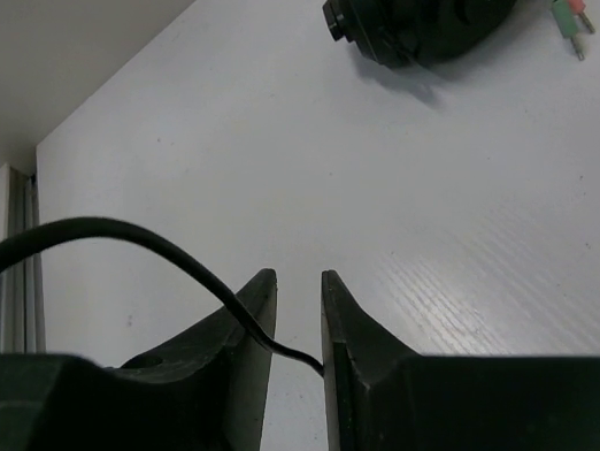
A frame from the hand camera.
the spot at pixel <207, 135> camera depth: 400 mm.
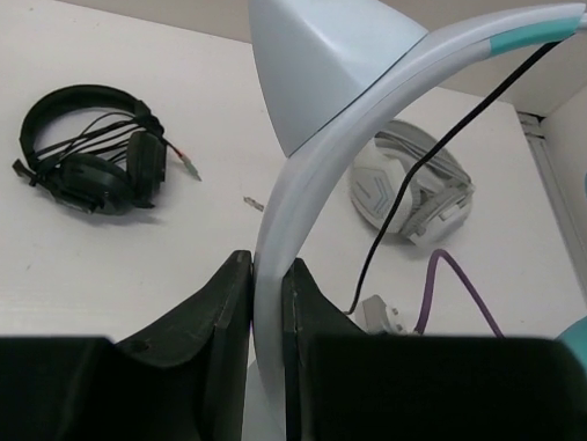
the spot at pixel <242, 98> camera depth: 692 mm.
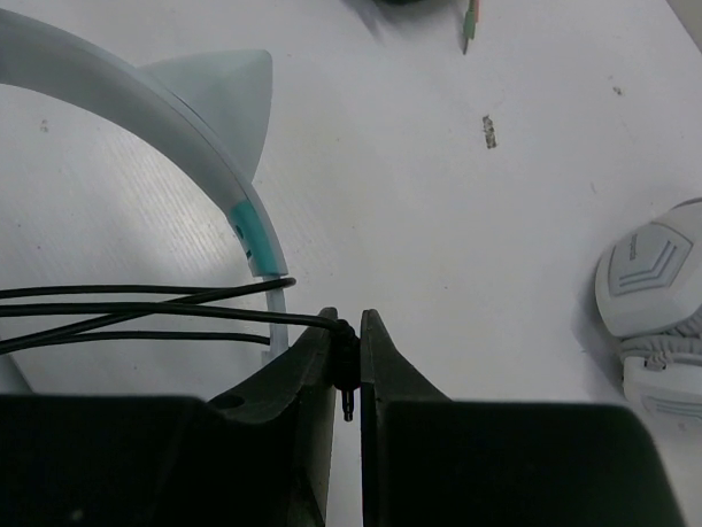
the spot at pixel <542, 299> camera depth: 371 mm.
